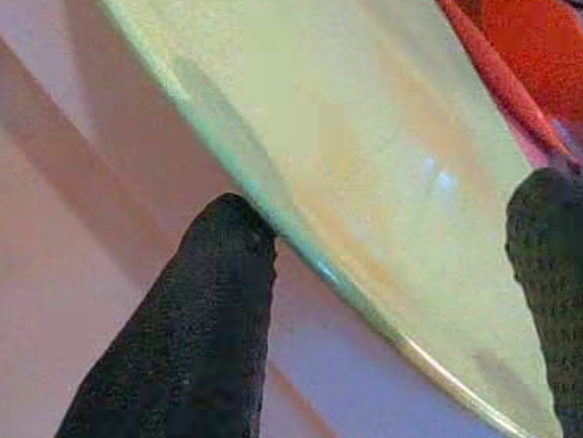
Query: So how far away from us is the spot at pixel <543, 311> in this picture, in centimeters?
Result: 8.8
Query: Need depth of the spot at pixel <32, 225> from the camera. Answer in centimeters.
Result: 19.9
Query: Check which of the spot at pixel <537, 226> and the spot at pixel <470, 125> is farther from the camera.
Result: spot at pixel <470, 125>
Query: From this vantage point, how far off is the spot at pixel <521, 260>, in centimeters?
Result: 9.7
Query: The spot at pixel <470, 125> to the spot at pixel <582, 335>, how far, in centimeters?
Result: 19.9
